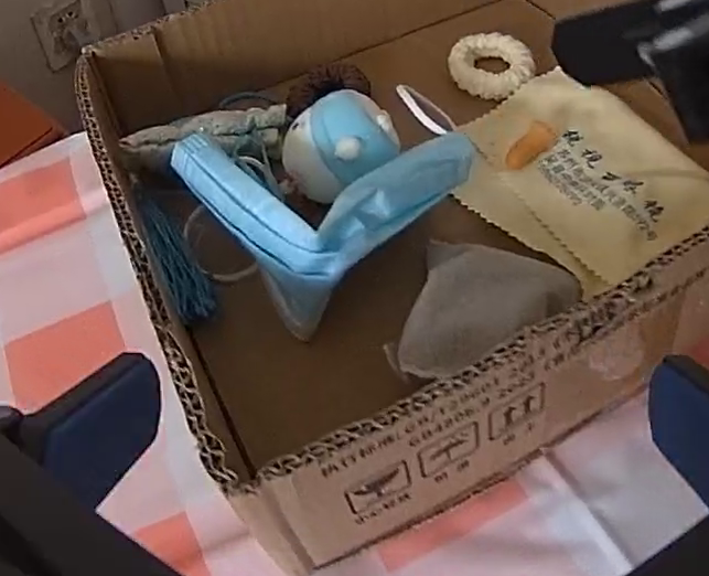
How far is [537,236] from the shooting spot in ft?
1.066

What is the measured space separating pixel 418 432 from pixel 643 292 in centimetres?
8.0

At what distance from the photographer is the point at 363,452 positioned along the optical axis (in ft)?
0.731

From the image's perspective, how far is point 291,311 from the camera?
30.3 centimetres

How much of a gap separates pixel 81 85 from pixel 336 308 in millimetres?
153

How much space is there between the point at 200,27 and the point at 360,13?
0.089 metres

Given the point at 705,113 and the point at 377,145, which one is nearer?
the point at 705,113

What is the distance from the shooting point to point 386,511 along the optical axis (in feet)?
0.846

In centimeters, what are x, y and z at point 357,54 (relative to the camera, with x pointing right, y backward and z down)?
(0.1, -43.9, -12.7)

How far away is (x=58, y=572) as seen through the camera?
2.72 inches

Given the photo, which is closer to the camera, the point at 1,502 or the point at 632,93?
the point at 1,502

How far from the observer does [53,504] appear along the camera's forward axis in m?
0.080

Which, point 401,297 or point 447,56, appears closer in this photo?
point 401,297

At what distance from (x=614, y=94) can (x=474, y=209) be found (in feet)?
0.337

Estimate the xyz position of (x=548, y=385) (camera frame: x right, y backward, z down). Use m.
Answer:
(0.059, -0.249, 0.031)

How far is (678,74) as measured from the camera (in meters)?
0.127

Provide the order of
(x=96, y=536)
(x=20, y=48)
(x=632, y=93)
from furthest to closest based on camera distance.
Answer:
(x=20, y=48)
(x=632, y=93)
(x=96, y=536)

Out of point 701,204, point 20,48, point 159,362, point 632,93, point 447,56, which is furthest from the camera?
point 20,48

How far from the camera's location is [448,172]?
314 mm

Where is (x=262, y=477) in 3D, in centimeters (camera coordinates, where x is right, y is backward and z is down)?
(-2.4, -21.4, 5.0)

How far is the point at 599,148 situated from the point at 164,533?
242 mm

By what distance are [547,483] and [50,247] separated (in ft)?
0.853

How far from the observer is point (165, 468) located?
309mm
